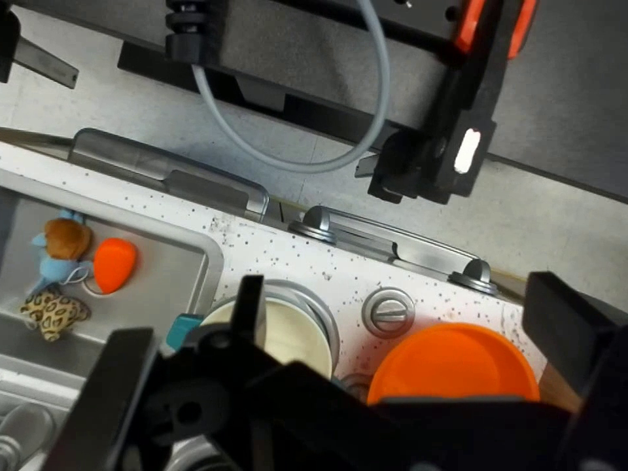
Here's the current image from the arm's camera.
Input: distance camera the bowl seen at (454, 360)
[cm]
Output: 45.4 centimetres
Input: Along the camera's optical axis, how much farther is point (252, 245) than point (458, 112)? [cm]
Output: 27.7 centimetres
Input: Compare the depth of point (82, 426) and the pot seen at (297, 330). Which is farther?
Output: the pot seen at (297, 330)
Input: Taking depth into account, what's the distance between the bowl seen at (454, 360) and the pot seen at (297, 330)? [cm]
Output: 15.3 centimetres
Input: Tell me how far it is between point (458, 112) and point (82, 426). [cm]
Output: 16.6 centimetres
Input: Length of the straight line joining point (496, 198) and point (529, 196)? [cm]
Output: 7.4 centimetres
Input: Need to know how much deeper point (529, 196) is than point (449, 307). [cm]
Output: 55.7 centimetres
